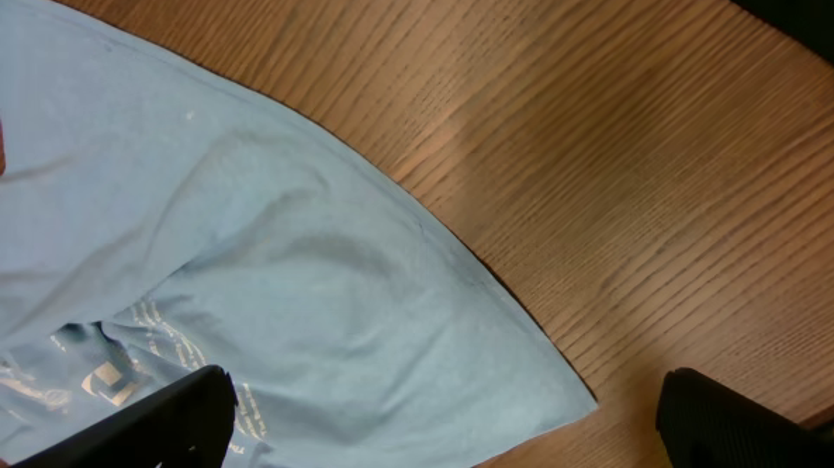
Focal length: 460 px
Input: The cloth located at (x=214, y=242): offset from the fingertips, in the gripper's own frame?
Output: Left by 18.6 cm, down by 9.2 cm, forward by 25.0 cm
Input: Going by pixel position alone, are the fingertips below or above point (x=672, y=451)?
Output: Above
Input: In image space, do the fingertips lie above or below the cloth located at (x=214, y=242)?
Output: Below
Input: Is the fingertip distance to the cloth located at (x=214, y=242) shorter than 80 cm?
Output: Yes
